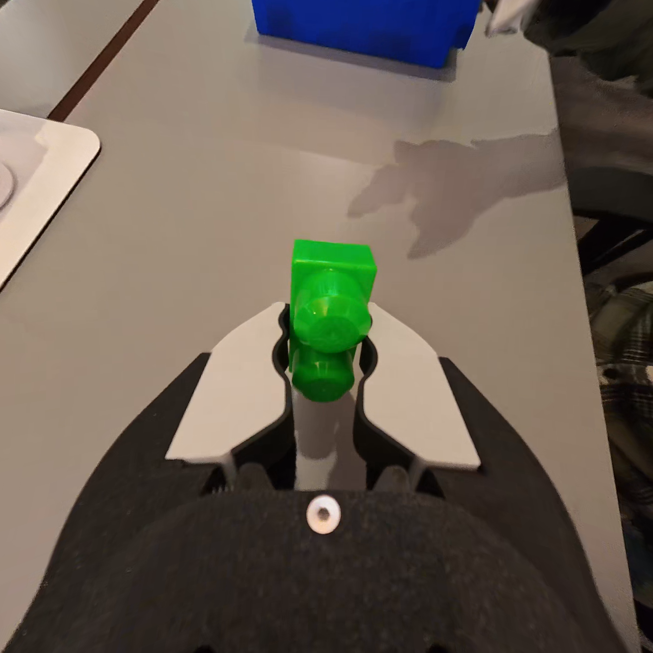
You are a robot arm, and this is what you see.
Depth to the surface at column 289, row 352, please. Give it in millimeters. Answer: 120 mm
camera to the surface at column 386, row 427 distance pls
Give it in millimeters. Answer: 70 mm
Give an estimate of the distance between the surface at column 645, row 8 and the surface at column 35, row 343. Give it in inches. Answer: 21.0 in
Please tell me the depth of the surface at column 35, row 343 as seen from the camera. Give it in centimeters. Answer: 22.2 cm
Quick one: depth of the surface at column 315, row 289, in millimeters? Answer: 92 mm
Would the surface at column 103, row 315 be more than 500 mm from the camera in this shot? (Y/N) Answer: N
